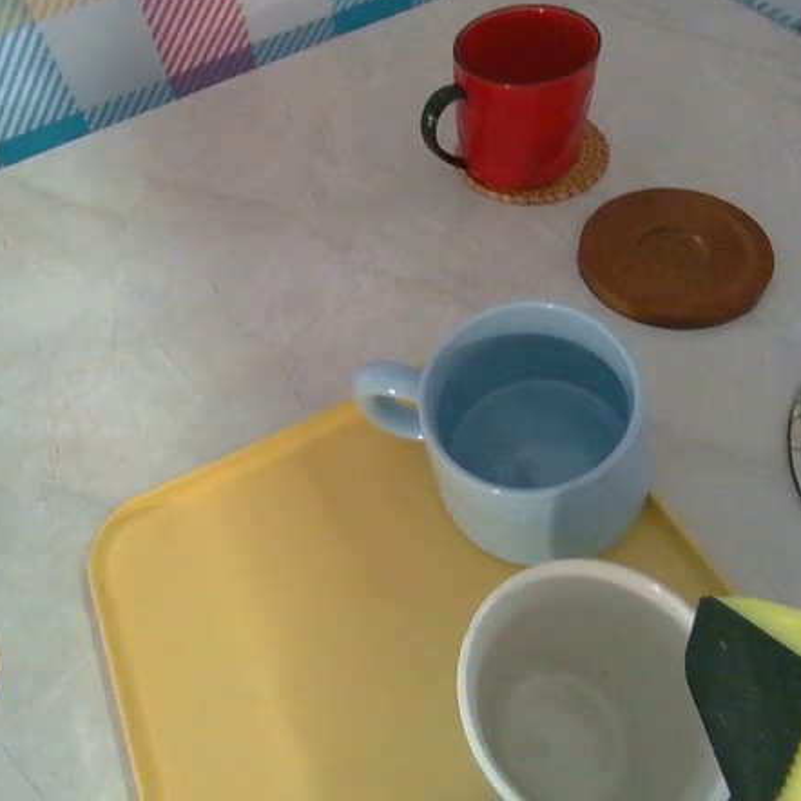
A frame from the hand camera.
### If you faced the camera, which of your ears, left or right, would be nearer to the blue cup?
left

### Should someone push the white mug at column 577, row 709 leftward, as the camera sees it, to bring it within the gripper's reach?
yes

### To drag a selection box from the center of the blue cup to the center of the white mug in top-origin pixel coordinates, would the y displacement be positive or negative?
positive

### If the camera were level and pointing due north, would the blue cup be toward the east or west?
east

